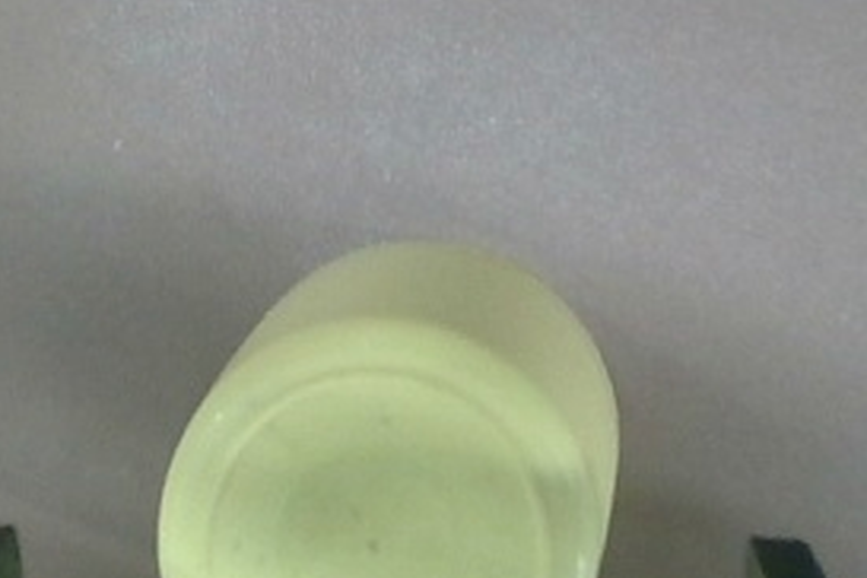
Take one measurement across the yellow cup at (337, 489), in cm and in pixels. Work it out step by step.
Physical span ≈ 5.4 cm
Edges: (180, 442), (600, 568)
Span in pixels = sqrt((600 - 180)^2 + (568 - 442)^2) = 438 px
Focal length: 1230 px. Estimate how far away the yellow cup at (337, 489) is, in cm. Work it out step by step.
Depth = focal length * physical span / span in pixels = 1230 * 5.4 / 438 = 15.2 cm
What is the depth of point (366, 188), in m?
0.24
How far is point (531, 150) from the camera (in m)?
0.24
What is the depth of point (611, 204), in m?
0.23
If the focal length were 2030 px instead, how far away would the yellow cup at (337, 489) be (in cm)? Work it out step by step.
Depth = focal length * physical span / span in pixels = 2030 * 5.4 / 438 = 25.0 cm
